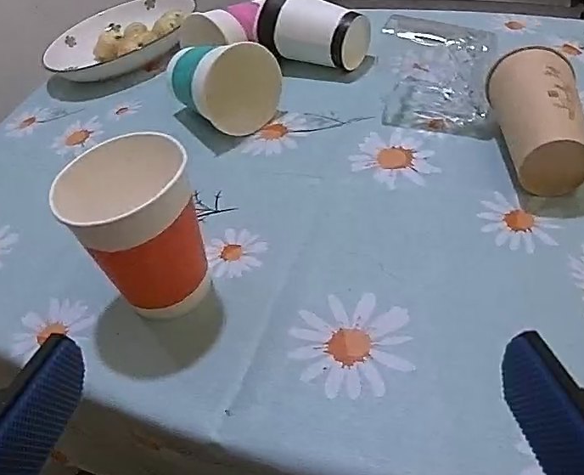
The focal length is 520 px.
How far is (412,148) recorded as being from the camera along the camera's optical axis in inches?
14.57

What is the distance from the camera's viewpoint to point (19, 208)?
1.346 feet

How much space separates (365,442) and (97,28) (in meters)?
0.640

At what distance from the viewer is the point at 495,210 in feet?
1.028

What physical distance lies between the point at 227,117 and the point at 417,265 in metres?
0.195

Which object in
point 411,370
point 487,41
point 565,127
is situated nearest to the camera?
point 411,370

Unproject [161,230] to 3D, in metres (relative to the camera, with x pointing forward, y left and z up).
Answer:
(0.251, 0.064, 0.003)

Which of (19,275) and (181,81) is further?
(181,81)

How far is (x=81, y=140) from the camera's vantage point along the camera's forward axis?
47.0cm

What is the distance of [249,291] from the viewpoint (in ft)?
1.003

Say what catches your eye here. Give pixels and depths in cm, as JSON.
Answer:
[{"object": "plain brown cup", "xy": [543, 118], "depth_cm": 28.5}, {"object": "black-banded cup", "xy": [312, 27], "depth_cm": 43.8}, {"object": "pink-banded cup", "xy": [221, 25], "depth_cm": 44.4}]

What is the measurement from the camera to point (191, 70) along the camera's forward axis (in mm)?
404

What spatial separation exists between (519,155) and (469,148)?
6.6cm

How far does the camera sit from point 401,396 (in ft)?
0.791

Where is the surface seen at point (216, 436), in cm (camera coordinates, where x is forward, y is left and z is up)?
(24.3, 3.7, -9.8)

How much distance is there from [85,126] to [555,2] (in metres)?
1.517

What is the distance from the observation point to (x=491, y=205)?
0.317m

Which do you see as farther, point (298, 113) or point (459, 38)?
point (298, 113)
